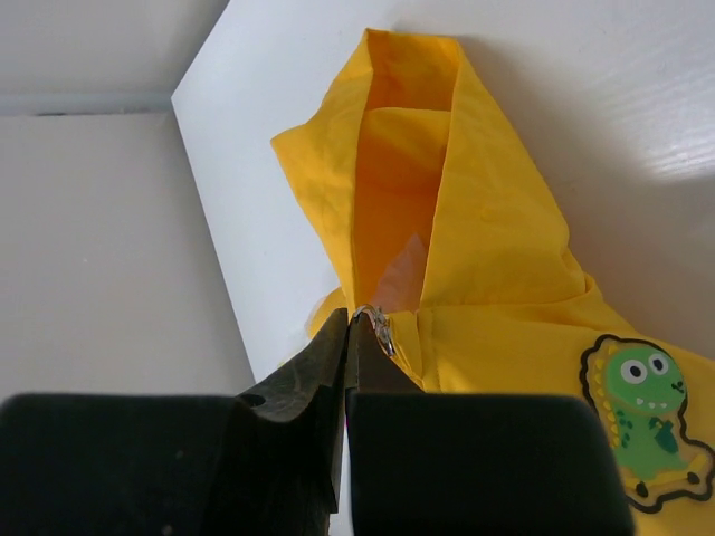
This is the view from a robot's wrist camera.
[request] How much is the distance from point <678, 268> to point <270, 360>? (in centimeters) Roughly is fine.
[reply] 52
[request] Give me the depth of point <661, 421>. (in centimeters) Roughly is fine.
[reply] 18
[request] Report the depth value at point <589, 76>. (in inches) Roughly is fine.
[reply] 10
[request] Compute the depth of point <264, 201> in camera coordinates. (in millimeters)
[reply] 542
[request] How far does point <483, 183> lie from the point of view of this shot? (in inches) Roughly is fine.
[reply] 9
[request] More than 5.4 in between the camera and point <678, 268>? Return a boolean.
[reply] True
